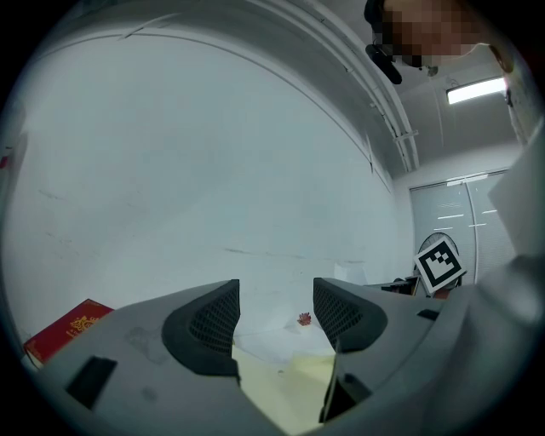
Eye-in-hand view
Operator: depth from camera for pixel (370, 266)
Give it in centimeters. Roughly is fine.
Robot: 90 cm
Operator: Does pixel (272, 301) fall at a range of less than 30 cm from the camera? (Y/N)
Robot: N
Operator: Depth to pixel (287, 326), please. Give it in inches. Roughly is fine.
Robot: 17 in
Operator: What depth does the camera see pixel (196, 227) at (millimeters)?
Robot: 333 mm
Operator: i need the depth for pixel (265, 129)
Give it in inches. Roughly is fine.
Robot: 19 in
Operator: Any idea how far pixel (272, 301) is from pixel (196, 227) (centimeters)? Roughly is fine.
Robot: 36 cm
